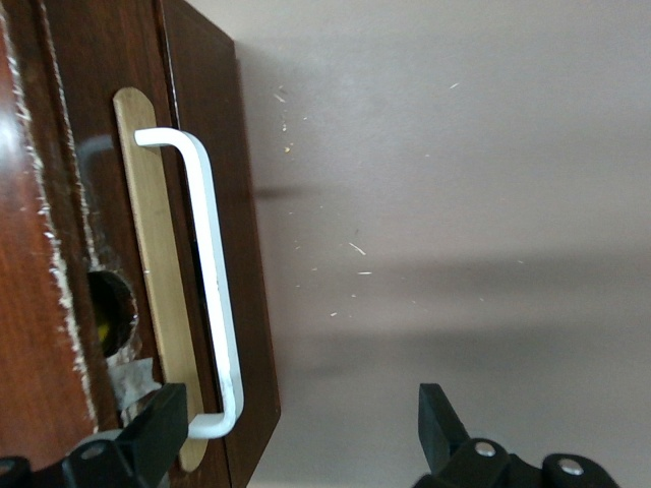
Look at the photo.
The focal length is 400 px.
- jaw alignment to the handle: left by 6 cm and down by 4 cm
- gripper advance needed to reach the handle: 5 cm
